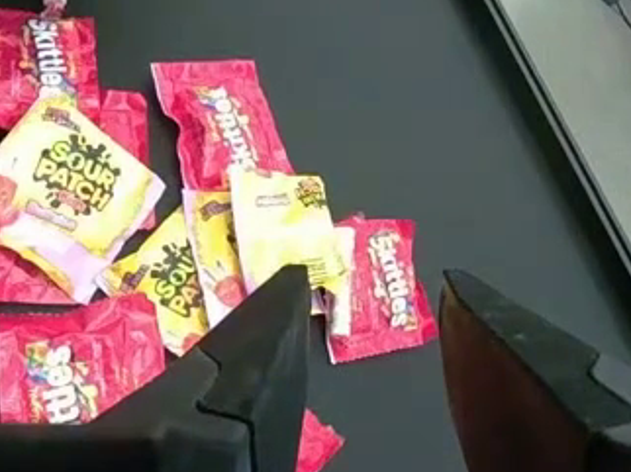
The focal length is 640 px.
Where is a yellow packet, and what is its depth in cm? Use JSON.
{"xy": [57, 198], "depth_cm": 30.5}
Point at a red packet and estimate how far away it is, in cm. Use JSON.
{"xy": [79, 357], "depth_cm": 29.6}
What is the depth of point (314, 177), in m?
0.39
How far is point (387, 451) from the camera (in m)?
0.35
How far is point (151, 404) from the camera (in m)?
0.06
